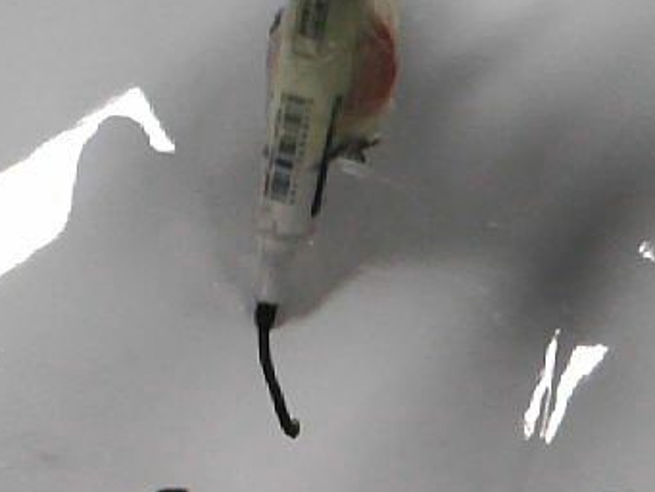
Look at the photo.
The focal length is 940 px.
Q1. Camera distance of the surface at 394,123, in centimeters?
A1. about 26.9 centimeters

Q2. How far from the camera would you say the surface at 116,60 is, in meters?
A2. about 0.255 meters

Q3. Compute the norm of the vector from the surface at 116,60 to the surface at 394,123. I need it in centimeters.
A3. about 7.7 centimeters

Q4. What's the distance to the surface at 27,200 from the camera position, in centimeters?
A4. about 22.9 centimeters

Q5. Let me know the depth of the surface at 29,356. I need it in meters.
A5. about 0.212 meters

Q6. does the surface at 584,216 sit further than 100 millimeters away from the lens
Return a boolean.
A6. true

